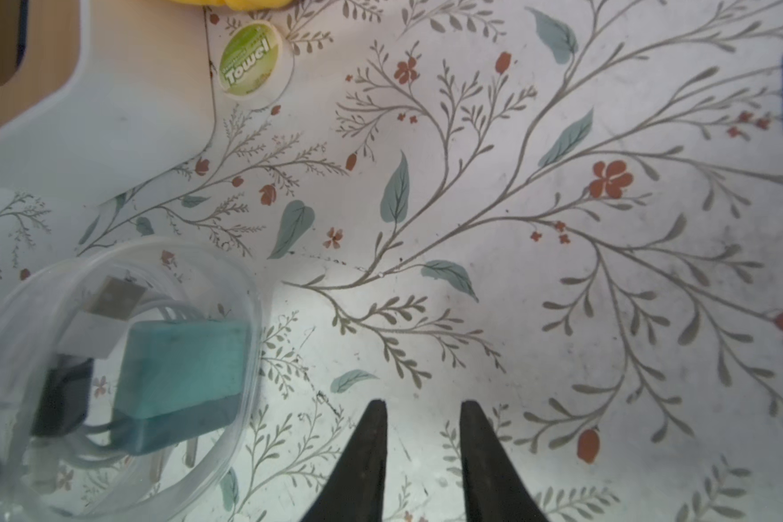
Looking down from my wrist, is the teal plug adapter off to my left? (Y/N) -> Y
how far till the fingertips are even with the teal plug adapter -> about 1.0 inches
